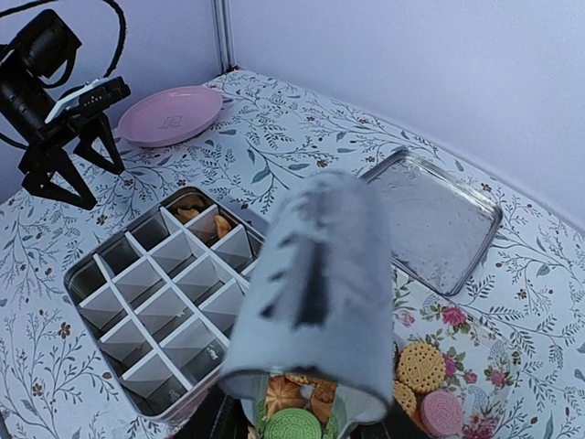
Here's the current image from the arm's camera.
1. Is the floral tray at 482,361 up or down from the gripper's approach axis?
Down.
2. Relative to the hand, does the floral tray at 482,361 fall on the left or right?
Right.
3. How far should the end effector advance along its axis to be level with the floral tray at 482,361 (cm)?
9.7 centimetres.
